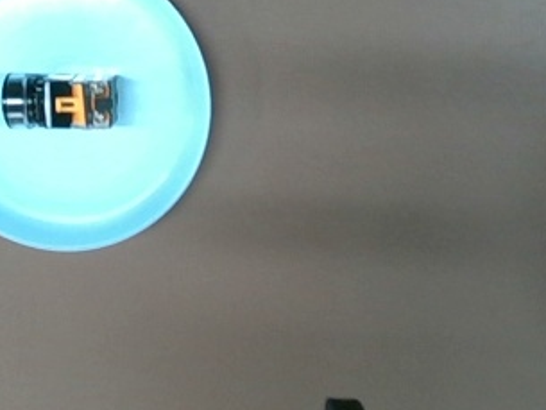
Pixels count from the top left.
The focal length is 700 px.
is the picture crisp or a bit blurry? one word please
blurry
What's nearer the camera in this picture, the spot at pixel 158,364 or the spot at pixel 204,76?
spot at pixel 204,76
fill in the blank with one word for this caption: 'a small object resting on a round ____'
plate
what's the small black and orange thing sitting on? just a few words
a light blue plate
Find the distance between the point at 63,104 and the camera. Use centimetres. A rough figure will do. Digits only.
39
What's the camera's distance to the spot at pixel 197,165, in centimetres? A rough figure will do. Digits only.
43
